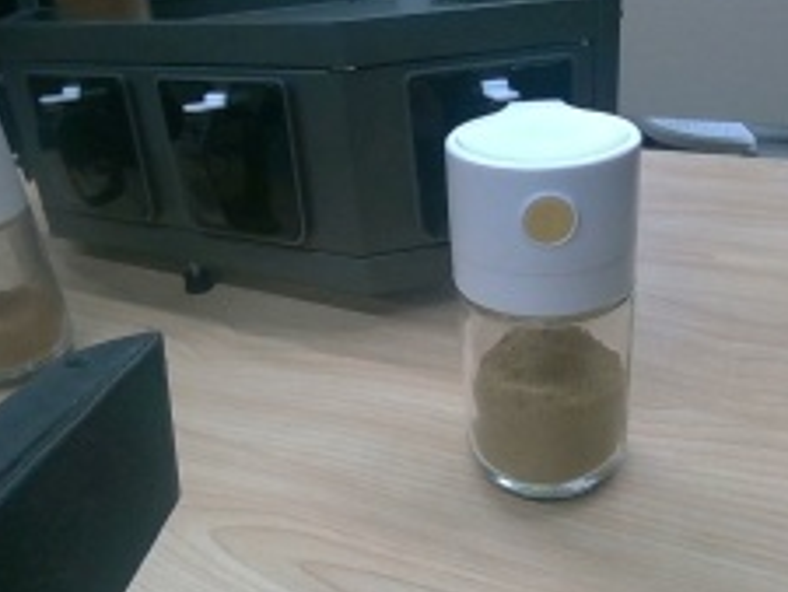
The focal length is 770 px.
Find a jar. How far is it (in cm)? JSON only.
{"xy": [541, 159], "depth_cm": 22.6}
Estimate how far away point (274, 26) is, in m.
0.364
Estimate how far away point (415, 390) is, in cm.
36.3
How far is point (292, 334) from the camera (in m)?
0.419
